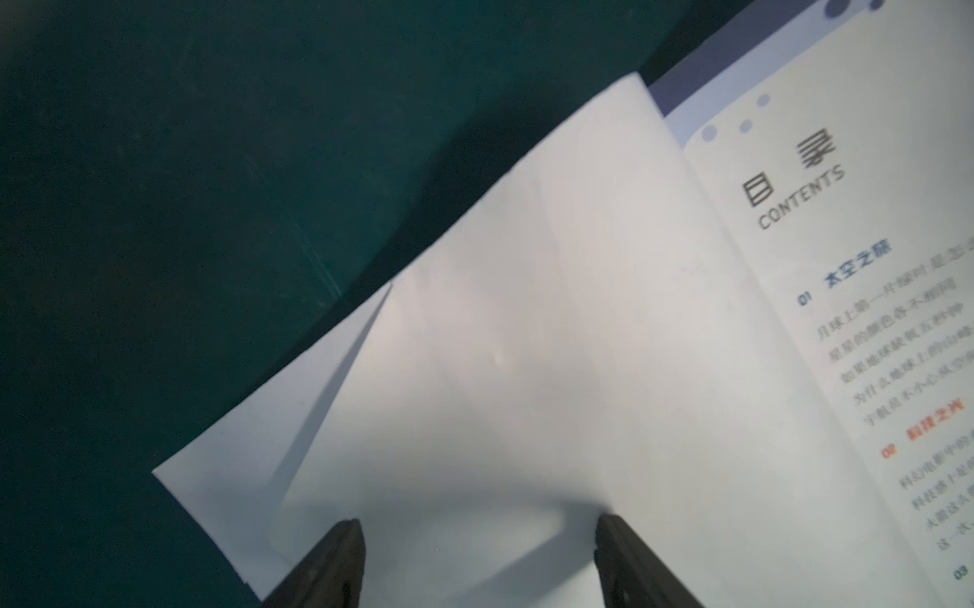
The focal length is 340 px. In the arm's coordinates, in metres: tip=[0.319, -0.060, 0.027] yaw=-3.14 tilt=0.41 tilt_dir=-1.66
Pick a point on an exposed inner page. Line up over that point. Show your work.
Exposed inner page: at (580, 374)
Where the gripper would land: (482, 506)
Gap right in the picture ≈ 0.025 m
Gap up in the picture ≈ 0.036 m
Picture right, in the arm's axes = (cos(yaw), sin(yaw)) = (cos(-3.14), sin(-3.14)) = (-1.000, -0.002)
Picture up, in the arm's axes = (-sin(yaw), cos(yaw)) = (0.002, -1.000)
Move = gap right × picture right + gap up × picture up = 0.025 × (-1.000, -0.002) + 0.036 × (0.002, -1.000) = (-0.025, -0.036) m
Target = tip + move = (0.319, -0.060) + (-0.025, -0.036) = (0.294, -0.096) m
Length of the move = √((-0.025)² + (-0.036)²) = 0.044 m
Lined up already (within 0.02 m)? 0.044 ≥ 0.02, so no
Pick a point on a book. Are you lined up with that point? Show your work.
Book: at (674, 340)
Where the gripper would land: (482, 506)
Gap right in the picture ≈ 0.047 m
Gap up in the picture ≈ 0.045 m
Picture right, in the arm's axes = (cos(yaw), sin(yaw)) = (cos(-3.14), sin(-3.14)) = (-1.000, -0.002)
Picture up, in the arm's axes = (-sin(yaw), cos(yaw)) = (0.002, -1.000)
Move = gap right × picture right + gap up × picture up = 0.047 × (-1.000, -0.002) + 0.045 × (0.002, -1.000) = (-0.047, -0.045) m
Target = tip + move = (0.319, -0.060) + (-0.047, -0.045) = (0.272, -0.105) m
Length of the move = √((-0.047)² + (-0.045)²) = 0.065 m
Lined up (within 0.02 m)? 0.065 ≥ 0.02, so no
